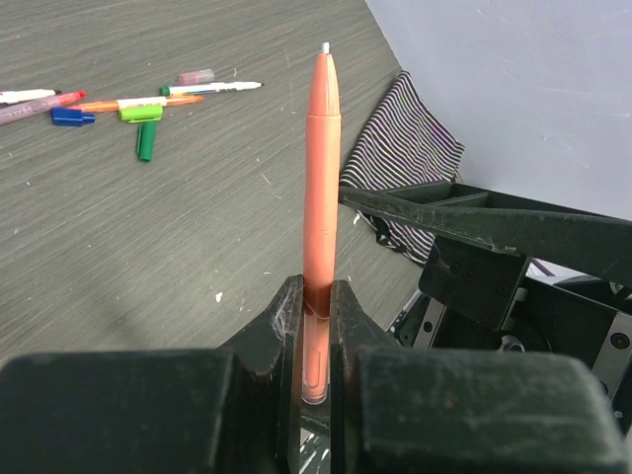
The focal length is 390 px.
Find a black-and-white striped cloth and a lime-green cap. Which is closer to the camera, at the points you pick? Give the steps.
Black-and-white striped cloth: pixel (405, 148), depth ≈ 63.0 cm
Lime-green cap: pixel (150, 113), depth ≈ 39.0 cm
Comparison: 39.0 < 63.0
Closer: lime-green cap
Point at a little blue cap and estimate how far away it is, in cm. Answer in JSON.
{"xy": [64, 118], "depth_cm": 34.2}
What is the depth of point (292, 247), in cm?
47.6
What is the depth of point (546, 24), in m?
0.56
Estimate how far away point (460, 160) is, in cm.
77.3
